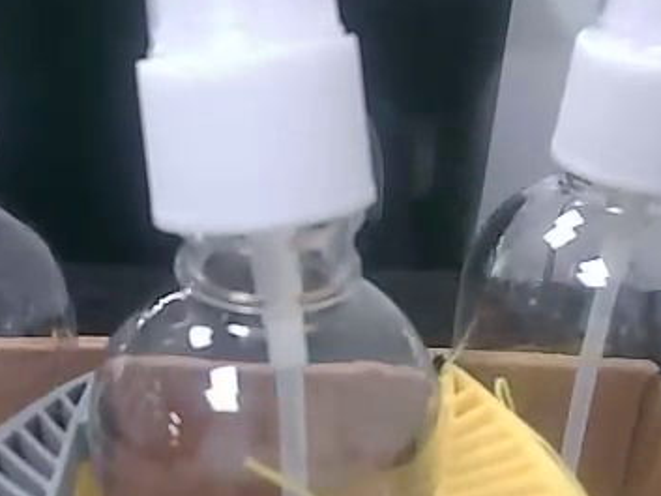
**Depth estimate for the point at 4,470, please.**
9.9 cm

**Depth estimate for the point at 296,208, please.**
9.2 cm

**Depth estimate for the point at 386,405, please.**
10.3 cm

**Depth estimate for the point at 248,133, please.**
8.9 cm

**Depth estimate for the point at 510,431, please.**
11.0 cm

**Depth estimate for the point at 73,414, please.**
10.9 cm

**Estimate how far from the lens the point at 12,465 is.**
9.8 cm

